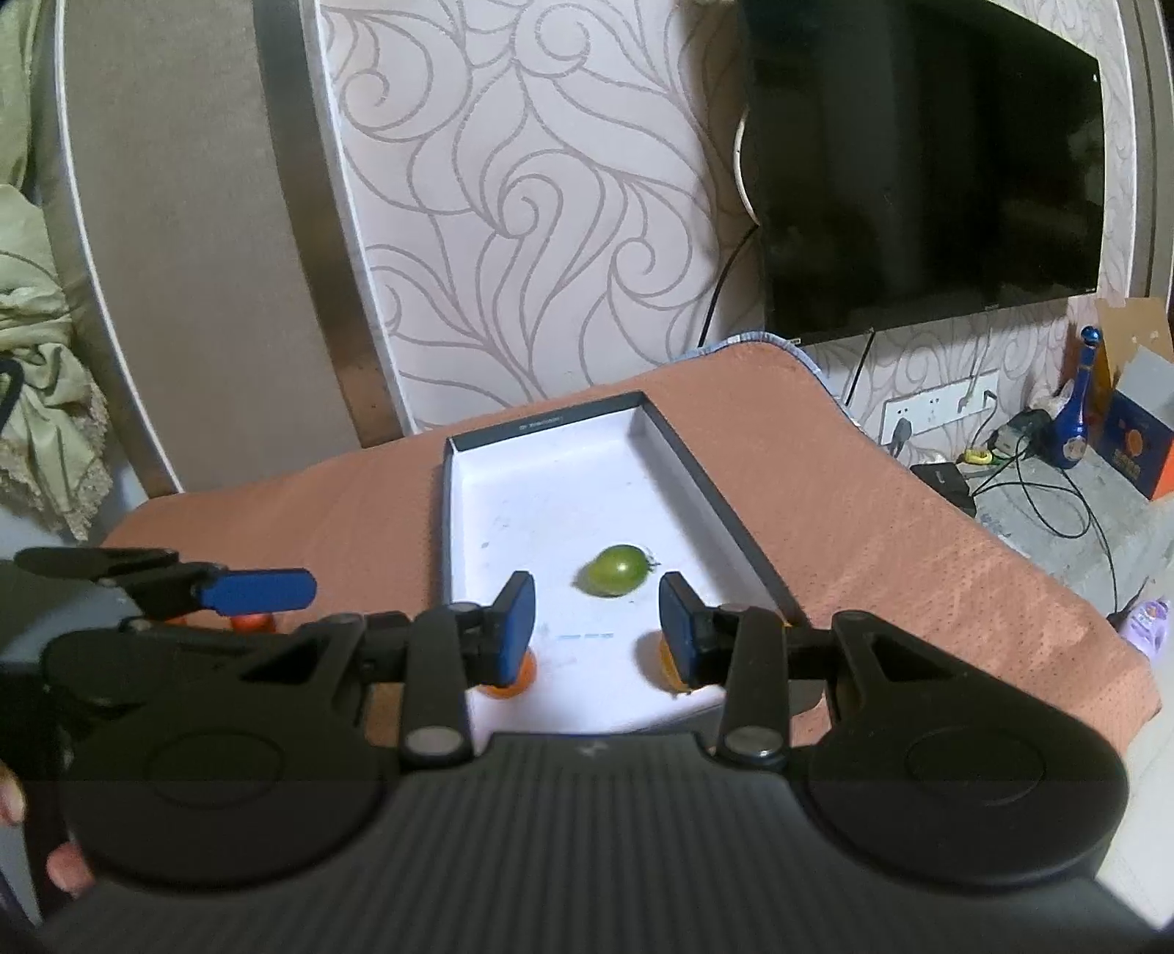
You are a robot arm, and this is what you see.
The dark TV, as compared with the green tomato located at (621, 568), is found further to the right in the image.
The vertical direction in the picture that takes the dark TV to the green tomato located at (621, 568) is down.
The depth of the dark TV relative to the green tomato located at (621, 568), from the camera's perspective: farther.
